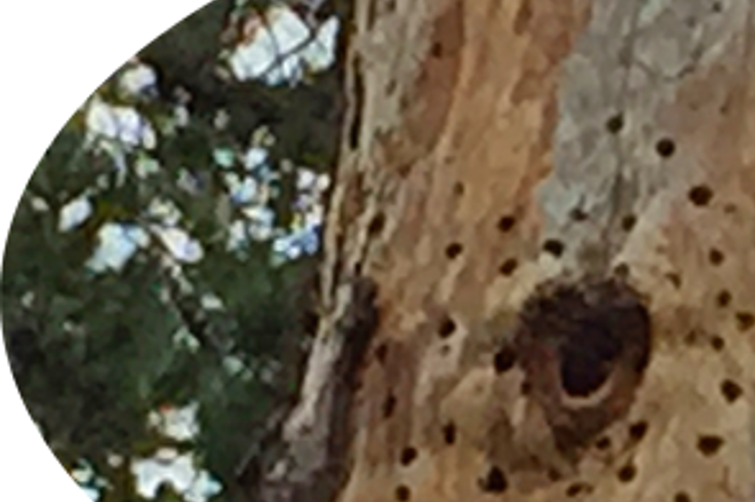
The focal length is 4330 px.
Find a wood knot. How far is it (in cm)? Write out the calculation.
Location: (582, 357)
Opposite edges: (572, 457), (592, 283)
Span in the image = √((592 - 572)² + (457 - 283)²) = 175 px
Real span ≈ 12.3 cm
Distance from the camera = focal length · real span / span in the image = 4330 · 12.3 / 175 = 304.3 cm
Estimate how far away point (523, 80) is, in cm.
312.9
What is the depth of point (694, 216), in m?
3.040
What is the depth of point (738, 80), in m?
3.071
